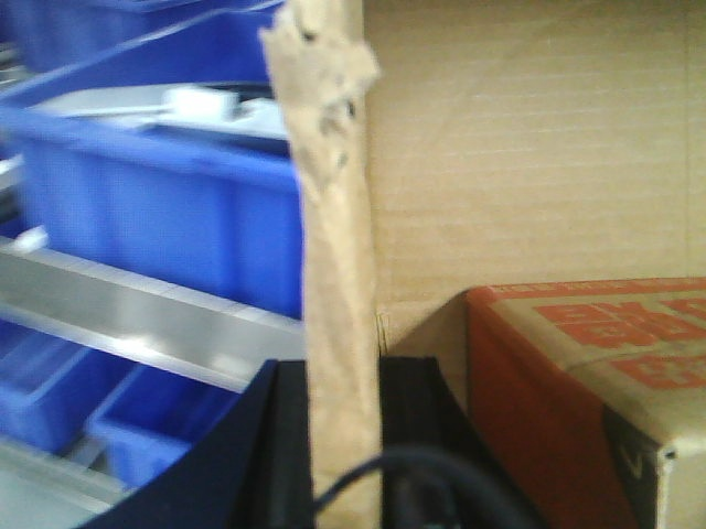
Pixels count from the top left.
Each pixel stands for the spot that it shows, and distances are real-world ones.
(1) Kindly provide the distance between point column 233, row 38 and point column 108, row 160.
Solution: Roughly 17.3 inches.
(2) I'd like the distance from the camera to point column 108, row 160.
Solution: Roughly 18.6 inches.
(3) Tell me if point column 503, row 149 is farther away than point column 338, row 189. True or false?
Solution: True.
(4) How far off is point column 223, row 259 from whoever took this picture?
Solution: Roughly 19.2 inches.
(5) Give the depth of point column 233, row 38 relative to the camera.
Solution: Roughly 33.0 inches.
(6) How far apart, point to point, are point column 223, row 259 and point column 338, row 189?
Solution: Roughly 17.1 inches.
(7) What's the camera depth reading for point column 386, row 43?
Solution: Roughly 9.3 inches.
